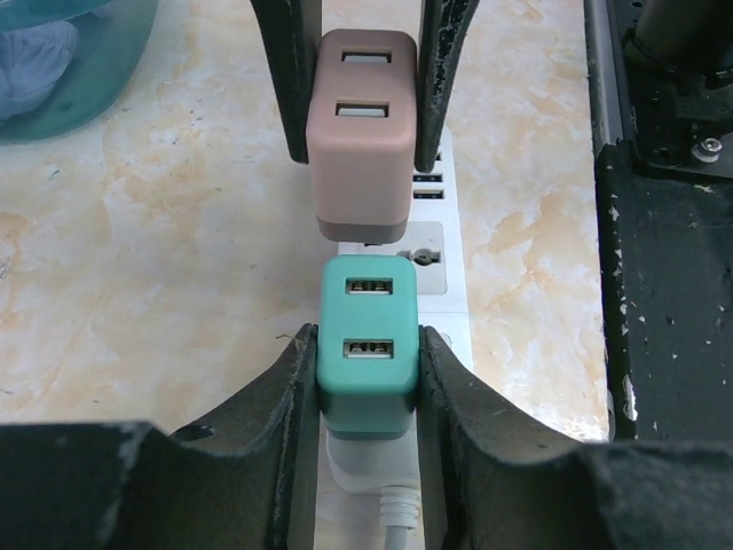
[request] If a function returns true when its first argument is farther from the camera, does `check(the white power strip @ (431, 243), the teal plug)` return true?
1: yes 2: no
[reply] 1
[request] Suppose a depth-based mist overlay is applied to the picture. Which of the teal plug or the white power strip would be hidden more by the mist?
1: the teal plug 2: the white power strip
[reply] 2
